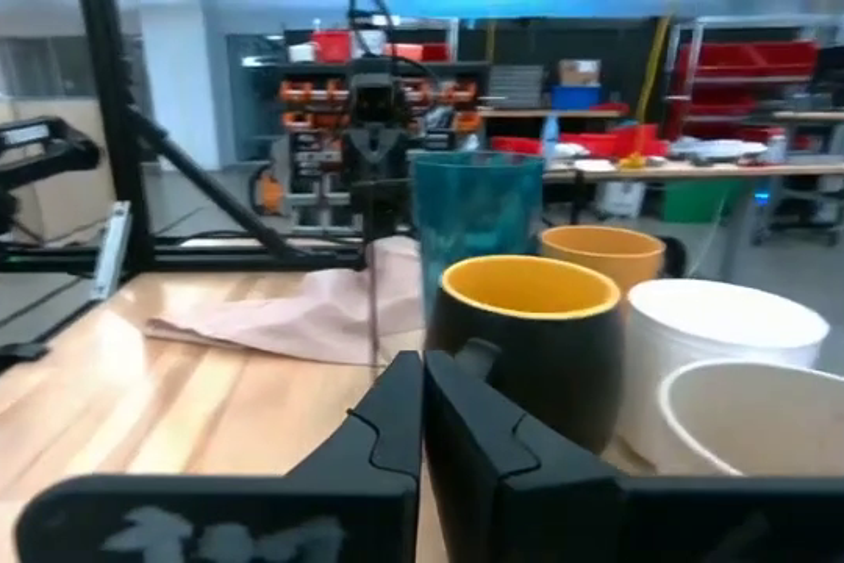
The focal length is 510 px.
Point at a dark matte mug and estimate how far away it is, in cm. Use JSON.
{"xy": [552, 291], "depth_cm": 28.2}
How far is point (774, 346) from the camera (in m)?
0.22
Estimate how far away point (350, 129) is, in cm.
55.5
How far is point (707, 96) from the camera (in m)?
3.60
